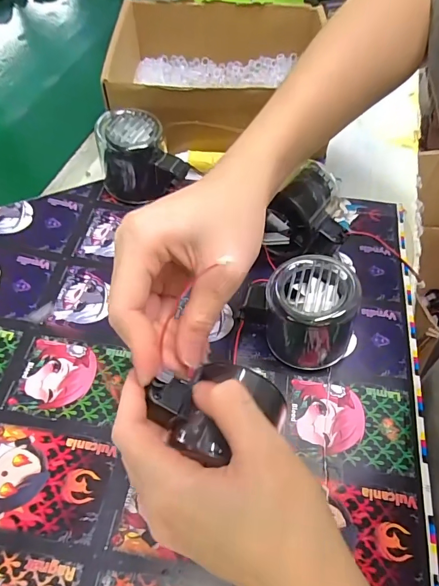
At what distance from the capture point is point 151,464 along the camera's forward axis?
14.0 cm

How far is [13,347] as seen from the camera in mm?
259

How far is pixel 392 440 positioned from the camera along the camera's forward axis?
8.82 inches

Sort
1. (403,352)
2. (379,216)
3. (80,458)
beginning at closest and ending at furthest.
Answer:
(80,458)
(403,352)
(379,216)

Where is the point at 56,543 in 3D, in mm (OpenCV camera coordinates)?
(-90, 138, 185)

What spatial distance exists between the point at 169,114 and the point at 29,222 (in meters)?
0.15

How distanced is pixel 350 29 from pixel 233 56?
11.50 inches

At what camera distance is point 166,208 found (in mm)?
178

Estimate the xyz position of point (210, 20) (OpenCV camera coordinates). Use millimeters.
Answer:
(-10, -291, 459)

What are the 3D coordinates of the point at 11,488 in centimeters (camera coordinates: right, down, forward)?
(-12.2, 11.5, 20.2)

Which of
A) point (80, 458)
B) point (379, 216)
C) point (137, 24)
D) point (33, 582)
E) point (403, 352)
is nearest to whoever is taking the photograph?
point (33, 582)

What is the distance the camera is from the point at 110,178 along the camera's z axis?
35.8 centimetres

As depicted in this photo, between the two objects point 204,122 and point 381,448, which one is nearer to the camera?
point 381,448

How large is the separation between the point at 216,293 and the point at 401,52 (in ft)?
0.68

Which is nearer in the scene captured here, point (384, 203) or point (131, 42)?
point (384, 203)

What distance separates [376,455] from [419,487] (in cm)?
3.0

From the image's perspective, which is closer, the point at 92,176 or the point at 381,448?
the point at 381,448

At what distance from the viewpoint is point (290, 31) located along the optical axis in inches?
18.33

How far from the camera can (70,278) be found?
29.9 cm

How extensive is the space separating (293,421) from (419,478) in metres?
0.08

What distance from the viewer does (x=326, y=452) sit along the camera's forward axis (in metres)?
0.22

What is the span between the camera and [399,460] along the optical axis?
0.22 meters

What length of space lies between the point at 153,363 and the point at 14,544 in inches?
5.16
